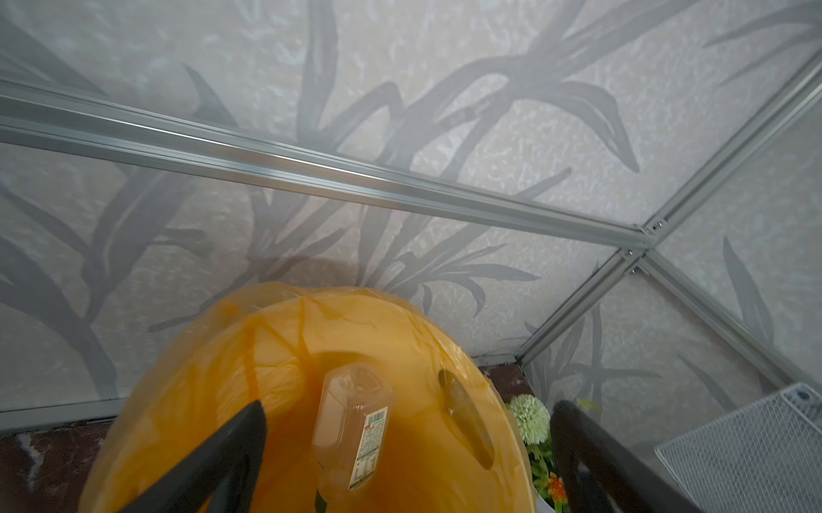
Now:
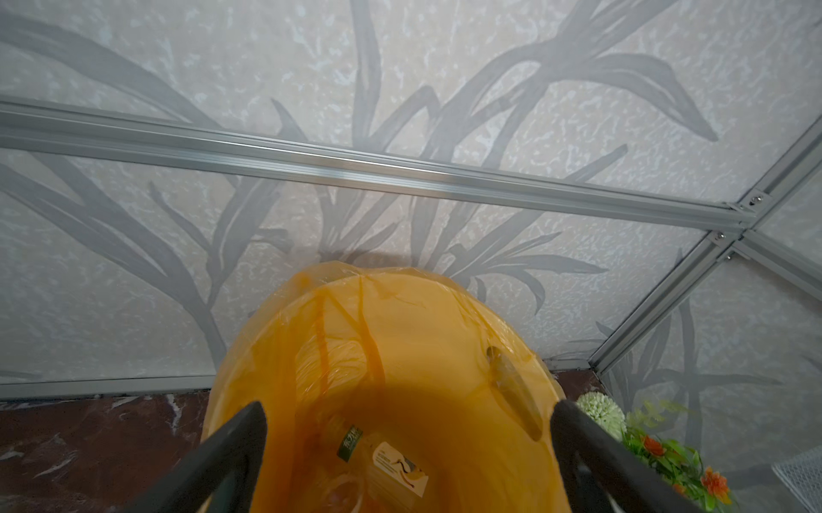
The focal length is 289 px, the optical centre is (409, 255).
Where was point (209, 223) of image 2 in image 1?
[86, 218]
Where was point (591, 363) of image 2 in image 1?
[517, 357]
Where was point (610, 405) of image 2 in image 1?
[539, 407]
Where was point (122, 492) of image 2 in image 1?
out of view
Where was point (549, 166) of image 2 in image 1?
[503, 181]
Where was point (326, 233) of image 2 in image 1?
[258, 236]
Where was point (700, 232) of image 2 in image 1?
[614, 248]
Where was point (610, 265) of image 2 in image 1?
[542, 273]
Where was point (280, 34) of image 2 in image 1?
out of view
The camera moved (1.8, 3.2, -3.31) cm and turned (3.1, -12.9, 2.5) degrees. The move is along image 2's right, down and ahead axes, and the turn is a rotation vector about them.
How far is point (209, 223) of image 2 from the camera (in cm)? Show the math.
Match in image 1: (86, 218)
Lens distortion: small
Without the rotation = (86, 218) rotated by (-3.1, 12.9, -2.5) degrees = (205, 249)
Shift in y = 249 - 223 = 26 px
Pixels from centre = 249 - 255 = -6 px
Depth = (focal length * move down - pixels from centre * move ahead) / shift = (289 * 3.2 - (-6) * (-3.31)) / 26 = (924.8 - 19.86) / 26 = 904.94 / 26 = 34.8 cm
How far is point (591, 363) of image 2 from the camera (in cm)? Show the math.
Match in image 1: (517, 357)
Lens distortion: small
Without the rotation = (517, 357) rotated by (-3.1, 12.9, -2.5) degrees = (609, 382)
Shift in y = 382 - 363 = 19 px
Pixels from centre = 382 - 255 = 127 px
Depth = (focal length * move down - pixels from centre * move ahead) / shift = (289 * 3.2 - 127 * (-3.31)) / 19 = (924.8 - (-420.37)) / 19 = 1345.17 / 19 = 70.8 cm
